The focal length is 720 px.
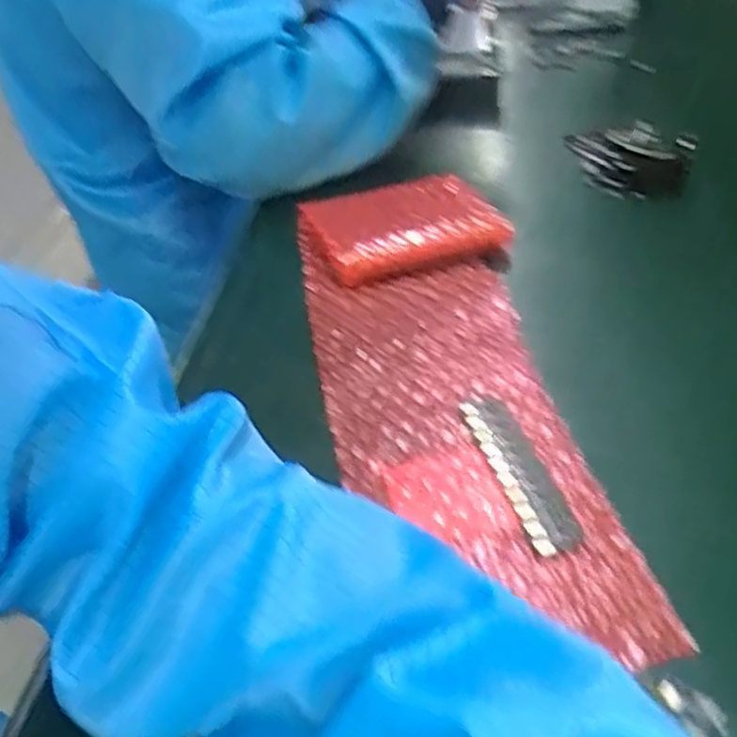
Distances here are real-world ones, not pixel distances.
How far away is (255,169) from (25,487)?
0.353 m

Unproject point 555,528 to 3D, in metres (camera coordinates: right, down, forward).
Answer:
(0.085, 0.073, 0.326)

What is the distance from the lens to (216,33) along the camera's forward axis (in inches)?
20.41

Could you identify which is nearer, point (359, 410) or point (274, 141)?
point (359, 410)

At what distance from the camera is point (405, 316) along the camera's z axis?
1.426 ft

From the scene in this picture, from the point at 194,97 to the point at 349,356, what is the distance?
0.243 meters

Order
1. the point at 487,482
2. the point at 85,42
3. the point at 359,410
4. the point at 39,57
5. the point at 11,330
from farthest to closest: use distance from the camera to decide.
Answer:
1. the point at 39,57
2. the point at 85,42
3. the point at 359,410
4. the point at 487,482
5. the point at 11,330

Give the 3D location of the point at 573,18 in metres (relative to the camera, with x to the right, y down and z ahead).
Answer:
(0.249, -0.425, 0.872)

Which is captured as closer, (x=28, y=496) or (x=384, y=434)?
(x=28, y=496)

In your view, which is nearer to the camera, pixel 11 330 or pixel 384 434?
pixel 11 330

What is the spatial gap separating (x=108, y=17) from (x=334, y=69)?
0.580ft

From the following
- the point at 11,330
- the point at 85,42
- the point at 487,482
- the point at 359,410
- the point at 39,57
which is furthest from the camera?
the point at 39,57

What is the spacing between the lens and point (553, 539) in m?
0.324

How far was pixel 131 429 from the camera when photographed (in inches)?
9.49

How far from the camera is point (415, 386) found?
0.404 meters

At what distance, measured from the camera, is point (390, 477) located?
0.358 m

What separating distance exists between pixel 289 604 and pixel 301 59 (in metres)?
0.434

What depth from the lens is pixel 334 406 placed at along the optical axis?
1.310 feet

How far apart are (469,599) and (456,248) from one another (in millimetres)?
321

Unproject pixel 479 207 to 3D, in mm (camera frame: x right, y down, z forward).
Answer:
(78, -113, 505)

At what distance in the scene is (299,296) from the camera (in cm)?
57.5

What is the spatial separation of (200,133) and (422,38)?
0.206 m

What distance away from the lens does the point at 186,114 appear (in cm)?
52.9
